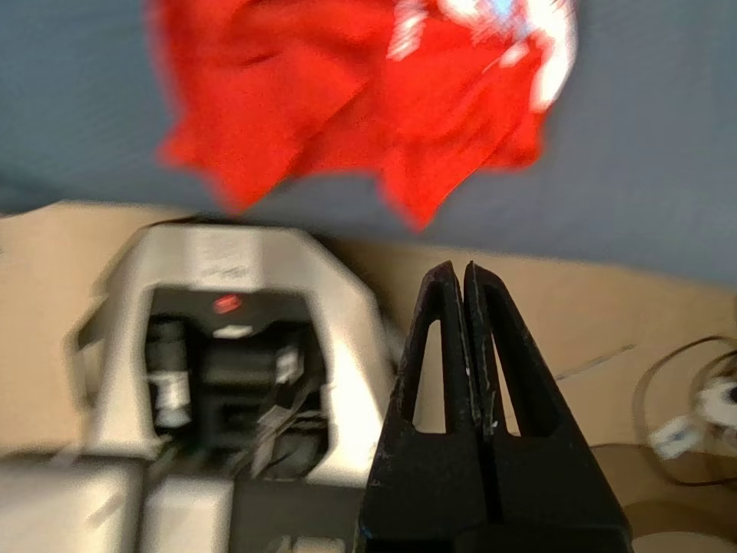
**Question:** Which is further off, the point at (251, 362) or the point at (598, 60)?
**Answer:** The point at (251, 362)

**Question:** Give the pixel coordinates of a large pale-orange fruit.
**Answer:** Not in this picture

